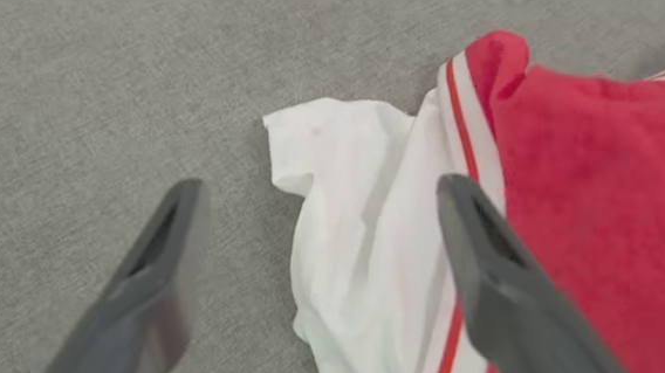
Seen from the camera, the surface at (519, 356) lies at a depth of 76 mm.
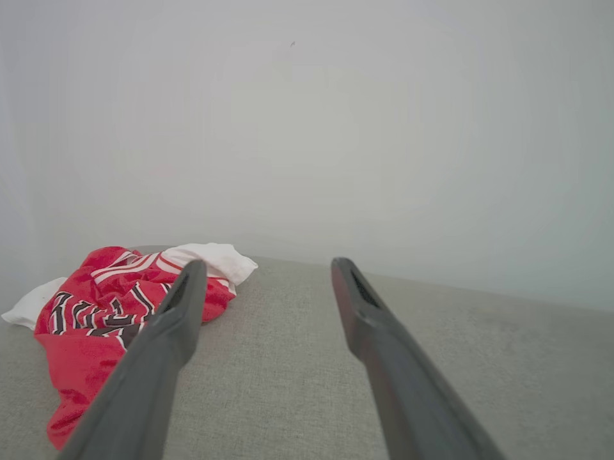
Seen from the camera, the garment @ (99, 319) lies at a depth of 268 mm.
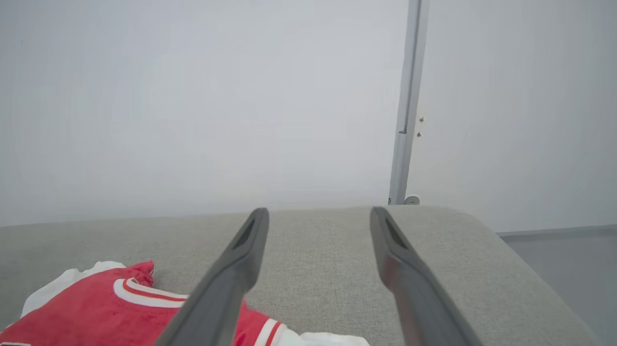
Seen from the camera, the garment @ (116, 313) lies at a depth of 225 mm.
